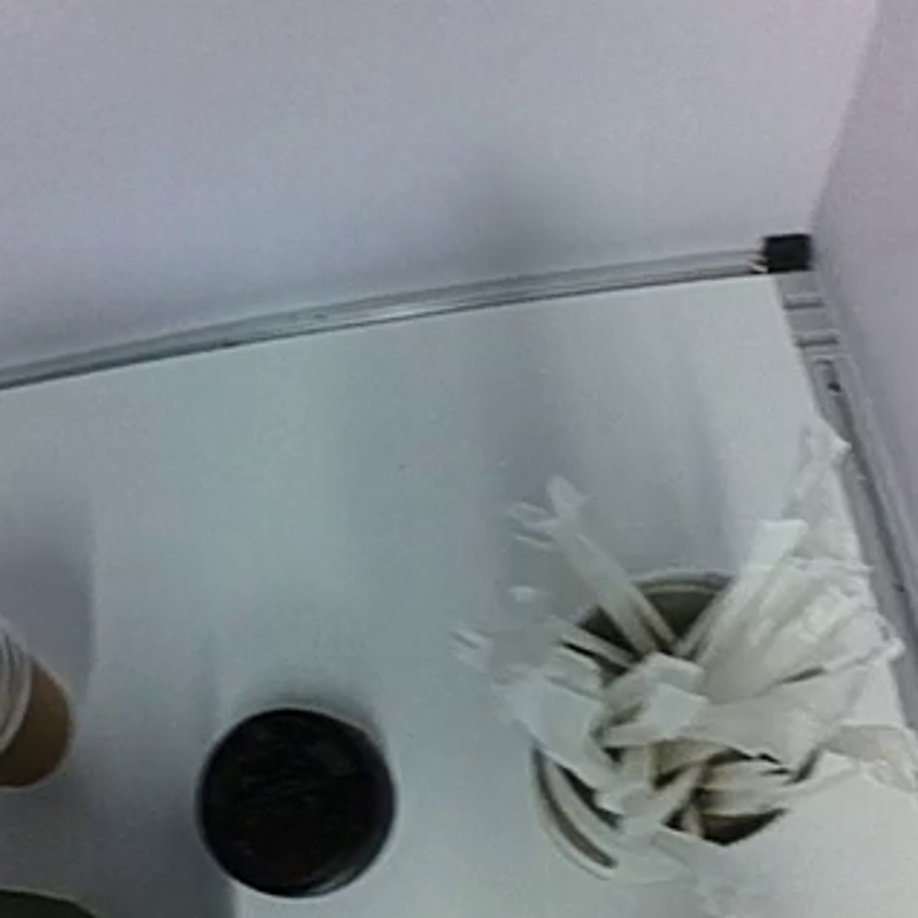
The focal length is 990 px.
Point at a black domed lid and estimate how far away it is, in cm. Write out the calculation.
Position in the image: (295, 798)
Edges: (197, 803), (394, 803)
Size in pixels = 394 − 197 = 197 px
True size ≈ 9.3 cm
Distance from the camera = focal length × true size ÷ size in pixels = 990 × 9.3 ÷ 197 = 46.7 cm
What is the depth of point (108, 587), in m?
0.541
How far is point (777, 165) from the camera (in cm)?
54.9
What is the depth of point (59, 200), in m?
0.507
